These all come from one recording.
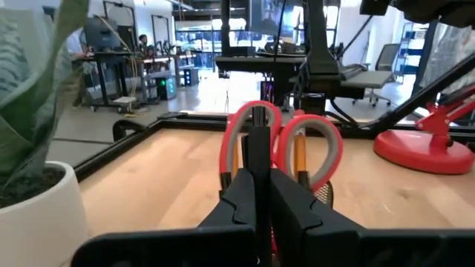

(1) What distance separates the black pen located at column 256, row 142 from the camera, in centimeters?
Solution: 10.2 centimeters
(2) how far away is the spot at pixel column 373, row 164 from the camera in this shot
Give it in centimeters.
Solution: 40.8 centimeters
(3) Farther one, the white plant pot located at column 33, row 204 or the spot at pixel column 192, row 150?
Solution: the spot at pixel column 192, row 150
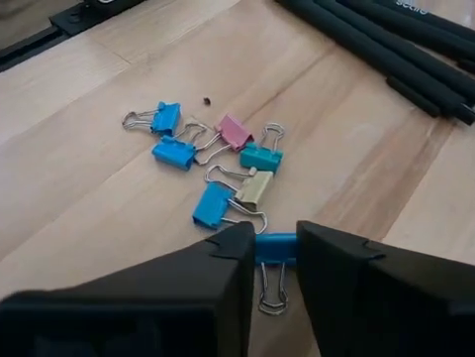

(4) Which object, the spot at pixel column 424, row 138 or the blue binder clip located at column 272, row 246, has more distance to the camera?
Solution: the spot at pixel column 424, row 138
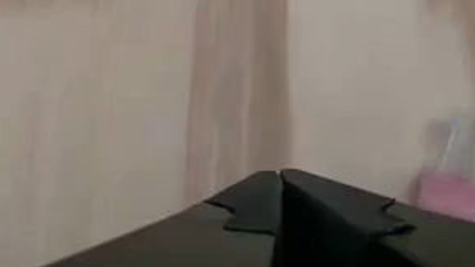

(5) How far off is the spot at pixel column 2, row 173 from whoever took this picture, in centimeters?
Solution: 13.5 centimeters
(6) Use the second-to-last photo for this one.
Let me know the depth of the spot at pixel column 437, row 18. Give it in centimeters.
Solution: 17.2 centimeters
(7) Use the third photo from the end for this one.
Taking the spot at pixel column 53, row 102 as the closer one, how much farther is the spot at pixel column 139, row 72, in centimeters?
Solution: 367.4 centimeters
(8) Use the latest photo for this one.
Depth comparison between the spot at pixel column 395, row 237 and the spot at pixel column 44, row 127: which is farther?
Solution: the spot at pixel column 44, row 127
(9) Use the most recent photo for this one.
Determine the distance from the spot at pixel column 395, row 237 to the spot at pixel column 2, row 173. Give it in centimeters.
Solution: 10.5 centimeters
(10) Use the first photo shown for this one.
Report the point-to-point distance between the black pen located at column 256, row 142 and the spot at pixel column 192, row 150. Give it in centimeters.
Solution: 37.3 centimeters
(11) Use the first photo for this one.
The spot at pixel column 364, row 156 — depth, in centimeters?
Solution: 43.7 centimeters
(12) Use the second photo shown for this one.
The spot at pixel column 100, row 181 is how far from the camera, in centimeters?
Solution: 12.3 centimeters
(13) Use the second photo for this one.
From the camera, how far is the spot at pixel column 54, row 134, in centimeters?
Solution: 13.4 centimeters
